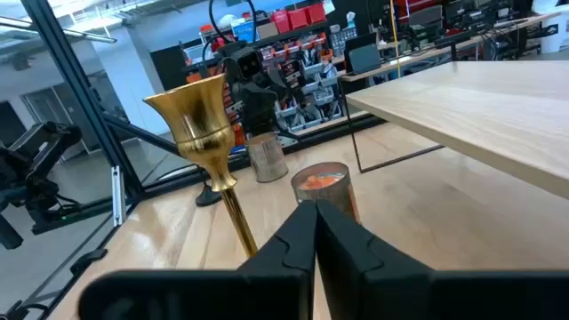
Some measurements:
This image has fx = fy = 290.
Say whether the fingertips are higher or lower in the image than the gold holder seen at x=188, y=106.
Lower.
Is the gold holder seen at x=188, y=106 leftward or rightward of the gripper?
Left.
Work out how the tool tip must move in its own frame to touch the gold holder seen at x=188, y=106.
4.6 cm left, 3.8 cm up and 1.0 cm forward.
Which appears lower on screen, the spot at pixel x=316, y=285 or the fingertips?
The spot at pixel x=316, y=285.
